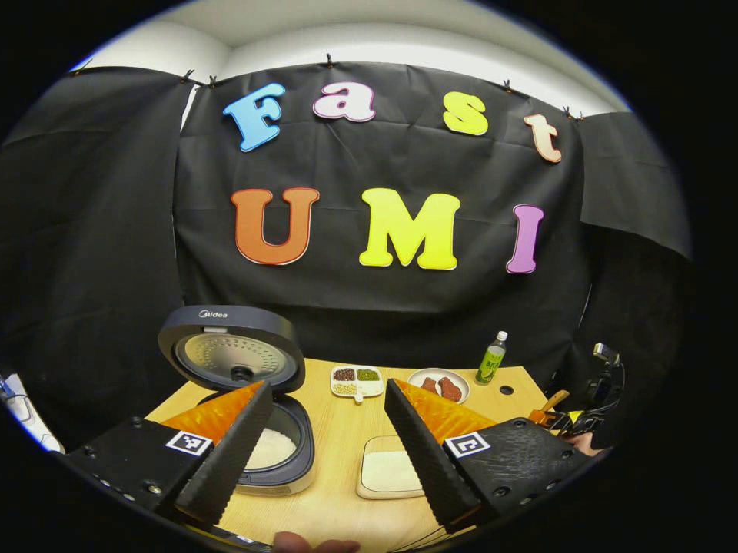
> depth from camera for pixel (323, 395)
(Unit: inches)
22.3
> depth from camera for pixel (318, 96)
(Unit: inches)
26.1
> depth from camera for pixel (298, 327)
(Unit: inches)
31.9
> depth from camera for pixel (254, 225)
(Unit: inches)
30.4
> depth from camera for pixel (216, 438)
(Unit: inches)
2.5
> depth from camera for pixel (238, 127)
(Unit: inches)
26.9
